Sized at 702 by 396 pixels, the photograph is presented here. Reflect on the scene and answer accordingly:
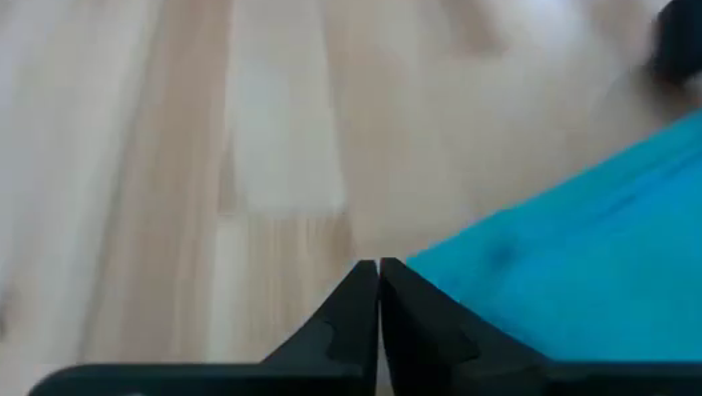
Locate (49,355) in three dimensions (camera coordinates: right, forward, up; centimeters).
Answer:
(-8.2, 11.3, -4.3)

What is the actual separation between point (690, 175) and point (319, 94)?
14.2cm

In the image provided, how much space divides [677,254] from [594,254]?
0.027 m

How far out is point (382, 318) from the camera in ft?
0.303

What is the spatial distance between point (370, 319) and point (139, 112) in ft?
0.474

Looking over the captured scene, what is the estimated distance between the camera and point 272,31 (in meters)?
0.211

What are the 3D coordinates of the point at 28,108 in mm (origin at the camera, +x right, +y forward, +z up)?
(-132, 170, 37)

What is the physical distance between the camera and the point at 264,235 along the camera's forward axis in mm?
140

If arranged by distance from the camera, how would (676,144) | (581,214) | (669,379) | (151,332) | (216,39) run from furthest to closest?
(216,39)
(676,144)
(581,214)
(151,332)
(669,379)

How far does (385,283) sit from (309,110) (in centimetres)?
10.5

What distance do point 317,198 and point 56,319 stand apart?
0.086 metres

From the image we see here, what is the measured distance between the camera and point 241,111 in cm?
17.5

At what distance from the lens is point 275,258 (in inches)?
5.32

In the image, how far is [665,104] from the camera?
0.622ft

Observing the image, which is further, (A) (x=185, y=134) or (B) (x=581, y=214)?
(A) (x=185, y=134)

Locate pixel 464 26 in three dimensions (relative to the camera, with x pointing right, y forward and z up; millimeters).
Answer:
(57, 220, 87)

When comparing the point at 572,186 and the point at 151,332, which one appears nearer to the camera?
the point at 151,332

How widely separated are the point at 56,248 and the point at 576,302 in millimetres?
160

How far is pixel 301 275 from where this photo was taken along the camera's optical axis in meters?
0.132

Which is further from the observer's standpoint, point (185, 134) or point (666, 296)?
point (185, 134)

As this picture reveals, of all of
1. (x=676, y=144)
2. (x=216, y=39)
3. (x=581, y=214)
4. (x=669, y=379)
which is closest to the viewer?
(x=669, y=379)

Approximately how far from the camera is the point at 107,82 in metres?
0.182

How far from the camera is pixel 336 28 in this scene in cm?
21.4
